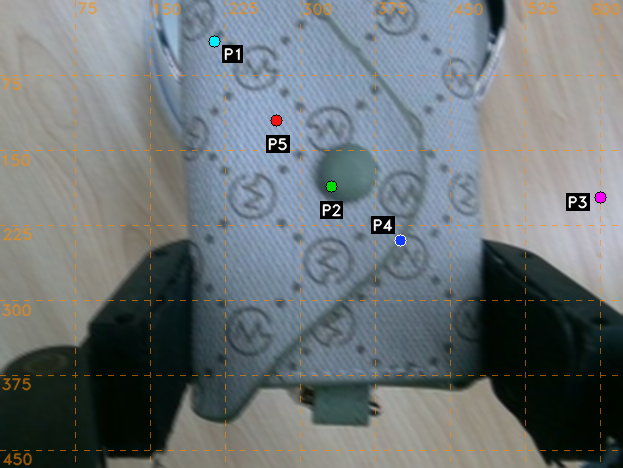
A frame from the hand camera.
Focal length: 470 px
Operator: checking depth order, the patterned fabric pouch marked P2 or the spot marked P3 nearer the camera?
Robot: the patterned fabric pouch marked P2
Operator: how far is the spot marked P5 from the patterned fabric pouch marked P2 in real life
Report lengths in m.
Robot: 0.015 meters
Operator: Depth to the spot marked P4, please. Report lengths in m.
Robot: 0.078 meters
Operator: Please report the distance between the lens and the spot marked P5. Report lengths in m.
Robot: 0.078 meters
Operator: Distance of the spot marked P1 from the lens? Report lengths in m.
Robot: 0.079 meters
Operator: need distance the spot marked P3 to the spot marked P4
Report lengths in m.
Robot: 0.322 meters
